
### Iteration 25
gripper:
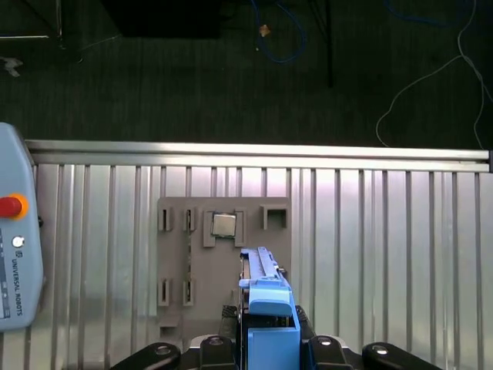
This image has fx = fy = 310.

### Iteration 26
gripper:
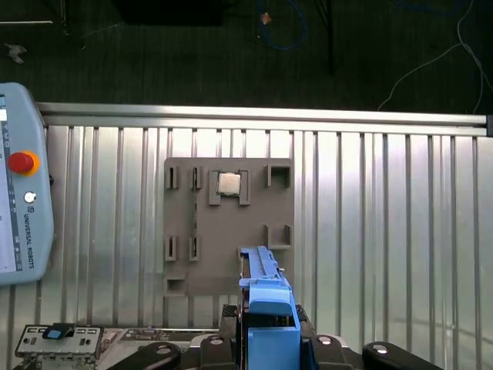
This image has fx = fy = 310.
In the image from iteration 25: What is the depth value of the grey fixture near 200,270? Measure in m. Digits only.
0.465


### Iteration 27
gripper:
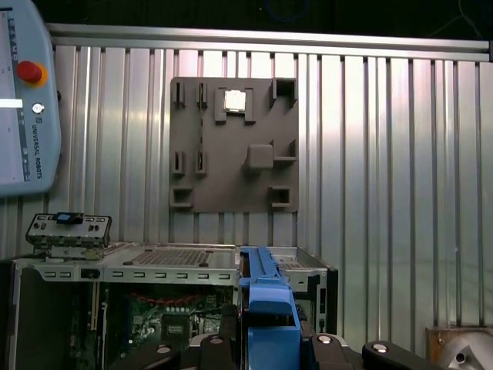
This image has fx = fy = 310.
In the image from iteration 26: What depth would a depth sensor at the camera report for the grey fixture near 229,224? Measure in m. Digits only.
0.481


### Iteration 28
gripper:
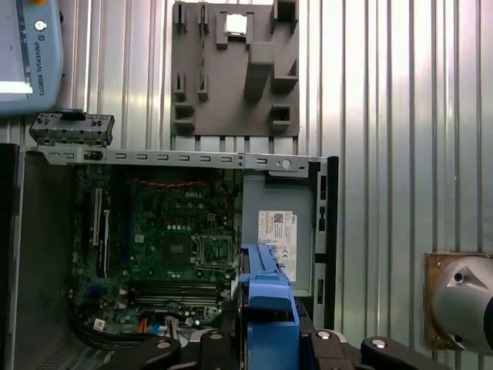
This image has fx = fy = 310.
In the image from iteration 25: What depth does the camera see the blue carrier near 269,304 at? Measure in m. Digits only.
0.123

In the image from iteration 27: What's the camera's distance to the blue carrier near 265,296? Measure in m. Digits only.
0.124

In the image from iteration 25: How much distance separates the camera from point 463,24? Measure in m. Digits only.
1.404

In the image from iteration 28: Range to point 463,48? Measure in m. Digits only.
0.520

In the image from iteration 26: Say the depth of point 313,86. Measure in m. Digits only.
1.355

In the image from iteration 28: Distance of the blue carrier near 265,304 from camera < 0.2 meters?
yes

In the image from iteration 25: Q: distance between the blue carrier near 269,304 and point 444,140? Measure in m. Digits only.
1.558

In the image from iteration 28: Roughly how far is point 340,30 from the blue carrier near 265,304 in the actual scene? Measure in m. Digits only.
0.521

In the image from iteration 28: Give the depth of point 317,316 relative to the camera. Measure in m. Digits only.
0.326

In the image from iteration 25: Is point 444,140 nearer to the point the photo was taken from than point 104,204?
no

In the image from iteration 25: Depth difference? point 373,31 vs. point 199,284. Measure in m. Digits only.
0.910

